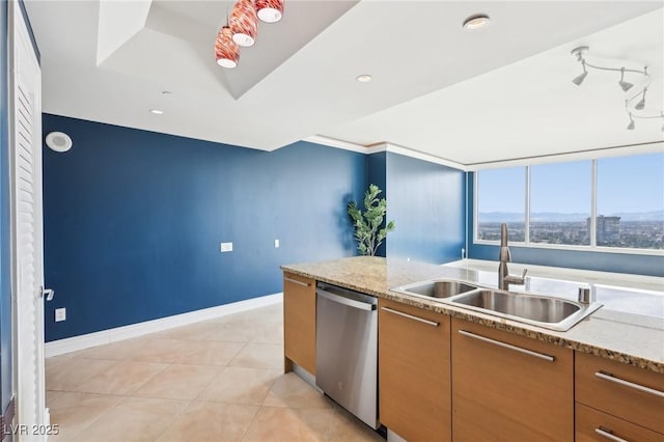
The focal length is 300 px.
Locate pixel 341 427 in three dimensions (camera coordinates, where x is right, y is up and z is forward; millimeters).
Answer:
(62, -1293, 1897)

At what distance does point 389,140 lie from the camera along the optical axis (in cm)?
546

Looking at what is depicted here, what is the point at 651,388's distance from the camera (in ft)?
2.92

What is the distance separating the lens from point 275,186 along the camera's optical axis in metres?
4.53

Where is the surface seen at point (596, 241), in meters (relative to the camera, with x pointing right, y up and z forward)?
(5.59, -0.43, 6.43)

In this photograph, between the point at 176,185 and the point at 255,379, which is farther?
the point at 176,185

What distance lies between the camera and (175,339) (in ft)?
10.6

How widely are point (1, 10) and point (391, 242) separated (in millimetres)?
5331

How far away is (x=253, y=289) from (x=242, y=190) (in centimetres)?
142

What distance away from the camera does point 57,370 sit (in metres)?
2.59

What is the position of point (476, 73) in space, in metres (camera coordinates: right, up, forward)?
(0.95, 0.97, 1.99)

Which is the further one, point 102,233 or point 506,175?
point 506,175

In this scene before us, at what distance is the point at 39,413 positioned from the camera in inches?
64.1

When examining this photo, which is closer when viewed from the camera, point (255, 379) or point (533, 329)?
point (533, 329)

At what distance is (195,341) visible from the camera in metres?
3.18

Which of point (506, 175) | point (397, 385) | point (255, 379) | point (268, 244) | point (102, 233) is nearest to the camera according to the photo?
point (397, 385)

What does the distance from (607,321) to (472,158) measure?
662 cm

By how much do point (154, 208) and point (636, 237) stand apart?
27.8ft

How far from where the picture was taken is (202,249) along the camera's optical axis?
12.7 feet

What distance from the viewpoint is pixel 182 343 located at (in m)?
3.13

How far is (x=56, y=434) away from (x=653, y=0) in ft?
12.4

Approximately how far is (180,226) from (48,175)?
127 centimetres

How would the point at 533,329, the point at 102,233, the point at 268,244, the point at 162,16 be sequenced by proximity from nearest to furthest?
the point at 533,329 → the point at 162,16 → the point at 102,233 → the point at 268,244
